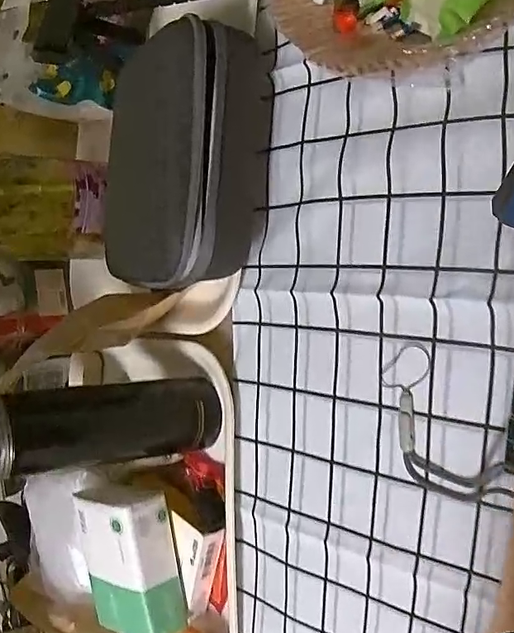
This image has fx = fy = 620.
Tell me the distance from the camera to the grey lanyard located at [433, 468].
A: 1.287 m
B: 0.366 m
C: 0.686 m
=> B
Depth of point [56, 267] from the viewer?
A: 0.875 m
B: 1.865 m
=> A
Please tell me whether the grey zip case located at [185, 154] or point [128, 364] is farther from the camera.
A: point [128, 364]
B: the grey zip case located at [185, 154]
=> A
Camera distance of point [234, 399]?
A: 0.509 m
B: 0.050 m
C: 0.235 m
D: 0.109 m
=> A
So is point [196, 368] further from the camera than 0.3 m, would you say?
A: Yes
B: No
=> A
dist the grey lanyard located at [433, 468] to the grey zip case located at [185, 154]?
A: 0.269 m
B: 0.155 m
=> A
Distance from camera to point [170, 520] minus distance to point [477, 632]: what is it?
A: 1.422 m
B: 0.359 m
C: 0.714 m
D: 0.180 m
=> D
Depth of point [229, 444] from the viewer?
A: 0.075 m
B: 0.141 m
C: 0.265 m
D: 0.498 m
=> D
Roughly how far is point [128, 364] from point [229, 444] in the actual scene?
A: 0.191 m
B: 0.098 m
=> A
